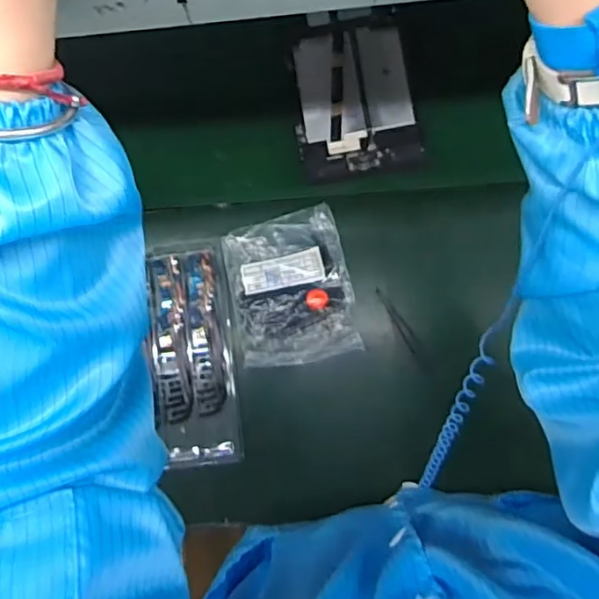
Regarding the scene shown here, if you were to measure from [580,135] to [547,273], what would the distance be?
0.250ft

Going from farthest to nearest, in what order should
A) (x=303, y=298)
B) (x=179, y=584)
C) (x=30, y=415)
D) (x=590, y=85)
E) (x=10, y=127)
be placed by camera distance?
1. (x=303, y=298)
2. (x=179, y=584)
3. (x=30, y=415)
4. (x=590, y=85)
5. (x=10, y=127)

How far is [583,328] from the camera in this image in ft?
0.991

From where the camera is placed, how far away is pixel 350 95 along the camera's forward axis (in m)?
0.702

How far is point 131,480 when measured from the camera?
284 millimetres

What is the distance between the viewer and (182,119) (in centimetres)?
72.2

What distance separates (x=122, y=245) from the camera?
0.897 ft

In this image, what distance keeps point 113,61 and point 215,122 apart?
139mm

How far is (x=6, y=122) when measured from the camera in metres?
0.193

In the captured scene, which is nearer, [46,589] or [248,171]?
[46,589]

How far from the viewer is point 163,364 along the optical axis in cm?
69.8

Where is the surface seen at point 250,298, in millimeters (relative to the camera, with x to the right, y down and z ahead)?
(-60, -2, 695)

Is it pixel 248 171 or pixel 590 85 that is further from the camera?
pixel 248 171

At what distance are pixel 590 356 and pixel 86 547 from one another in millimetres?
270

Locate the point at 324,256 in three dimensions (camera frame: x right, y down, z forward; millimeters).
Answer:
(30, -52, 690)

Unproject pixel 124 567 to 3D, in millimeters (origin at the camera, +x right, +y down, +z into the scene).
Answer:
(-79, 120, 255)

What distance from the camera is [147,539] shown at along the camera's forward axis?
27.1 cm

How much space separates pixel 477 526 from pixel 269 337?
1.185ft

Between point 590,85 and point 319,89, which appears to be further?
point 319,89

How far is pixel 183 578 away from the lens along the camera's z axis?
28.8 cm

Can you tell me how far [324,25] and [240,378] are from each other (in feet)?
1.501

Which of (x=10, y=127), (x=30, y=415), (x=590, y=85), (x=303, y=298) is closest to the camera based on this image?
(x=10, y=127)

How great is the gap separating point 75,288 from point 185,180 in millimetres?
510
